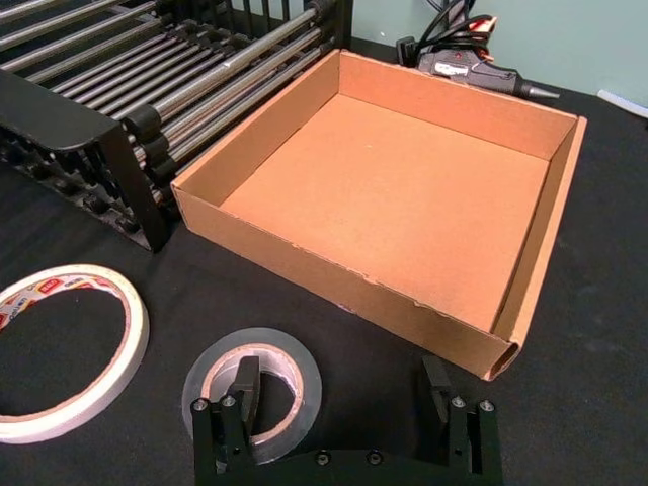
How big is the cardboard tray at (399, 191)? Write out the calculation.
True size ≈ 20.3 cm
Opposite edges: (206, 152), (550, 253)
Apparent size = √((550 − 206)² + (253 − 152)²) = 359 px
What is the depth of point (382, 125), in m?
0.33
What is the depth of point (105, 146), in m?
0.19
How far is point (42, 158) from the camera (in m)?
0.27
